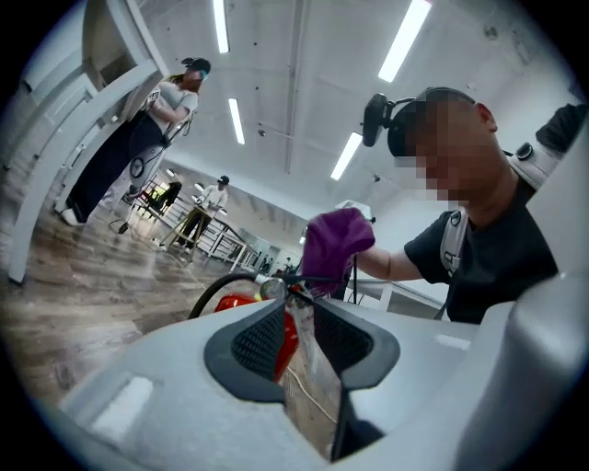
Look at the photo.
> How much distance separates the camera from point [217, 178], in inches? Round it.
155
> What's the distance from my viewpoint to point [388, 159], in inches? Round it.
90
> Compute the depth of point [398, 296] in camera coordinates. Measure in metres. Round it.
1.03
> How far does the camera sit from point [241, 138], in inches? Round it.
113
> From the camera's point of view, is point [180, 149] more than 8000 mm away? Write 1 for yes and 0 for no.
0
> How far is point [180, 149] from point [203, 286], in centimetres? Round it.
607
